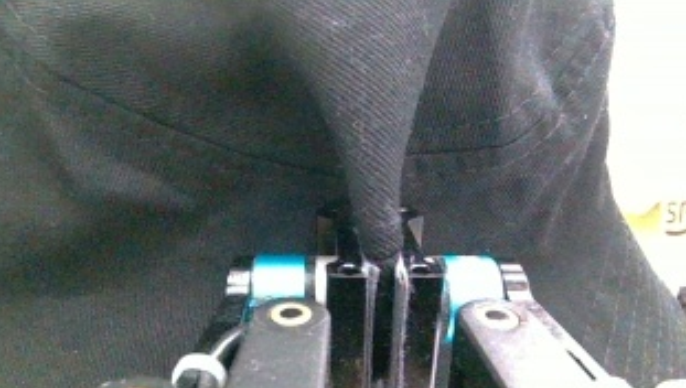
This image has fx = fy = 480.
From the lens, point column 631, row 36 is about 3.50 m away.
From the camera's viewpoint, the closer of point column 636, row 109 and point column 241, row 287 is point column 241, row 287.
Depth comparison of point column 78, row 296 and point column 658, row 54: the farther is point column 658, row 54.
The segment joining point column 660, row 248 and point column 241, row 287 has a length of 3.22 m.
